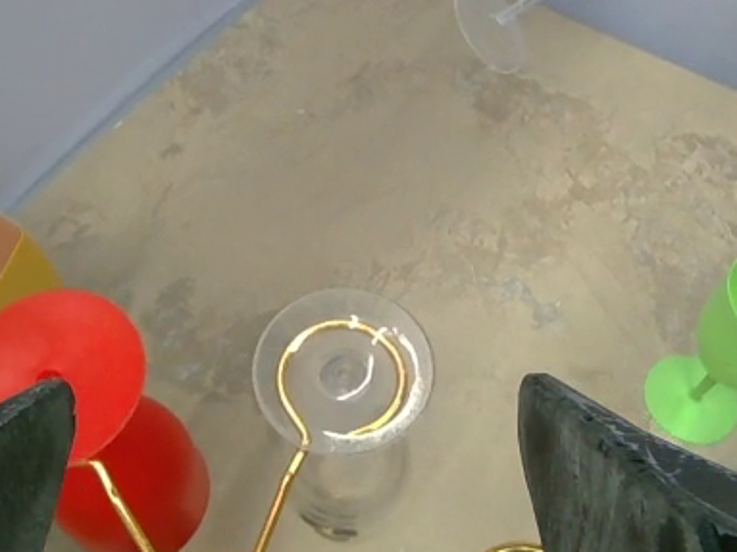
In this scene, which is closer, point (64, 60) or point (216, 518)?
point (216, 518)

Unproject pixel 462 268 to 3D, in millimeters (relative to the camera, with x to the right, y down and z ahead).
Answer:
(83, -7, 671)

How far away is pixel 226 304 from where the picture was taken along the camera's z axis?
2.117 ft

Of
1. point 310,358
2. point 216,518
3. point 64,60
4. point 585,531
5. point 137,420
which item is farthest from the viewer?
point 64,60

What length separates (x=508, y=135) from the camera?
0.752m

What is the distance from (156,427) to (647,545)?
31.4 centimetres

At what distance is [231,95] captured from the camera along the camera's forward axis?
0.772 metres

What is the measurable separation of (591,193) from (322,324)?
19.32 inches

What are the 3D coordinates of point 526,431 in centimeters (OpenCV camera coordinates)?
(3.0, 3.0, 14.6)

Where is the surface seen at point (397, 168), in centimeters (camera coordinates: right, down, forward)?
(2.7, -10.4, 72.8)

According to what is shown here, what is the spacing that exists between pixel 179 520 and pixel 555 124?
1.796 feet

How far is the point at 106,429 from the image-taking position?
271mm

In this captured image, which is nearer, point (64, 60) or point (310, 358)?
point (310, 358)

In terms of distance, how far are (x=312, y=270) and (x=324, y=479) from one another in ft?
1.044

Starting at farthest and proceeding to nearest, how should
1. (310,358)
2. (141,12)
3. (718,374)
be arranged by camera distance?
1. (141,12)
2. (718,374)
3. (310,358)

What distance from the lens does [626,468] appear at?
9.8cm

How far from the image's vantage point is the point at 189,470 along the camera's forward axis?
1.288 feet

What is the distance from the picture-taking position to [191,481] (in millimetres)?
394

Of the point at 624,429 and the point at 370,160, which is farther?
the point at 370,160

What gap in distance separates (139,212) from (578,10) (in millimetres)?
548

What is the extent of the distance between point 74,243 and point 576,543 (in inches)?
25.08

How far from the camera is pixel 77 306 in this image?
29.4 cm

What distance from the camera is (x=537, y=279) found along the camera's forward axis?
2.187 ft
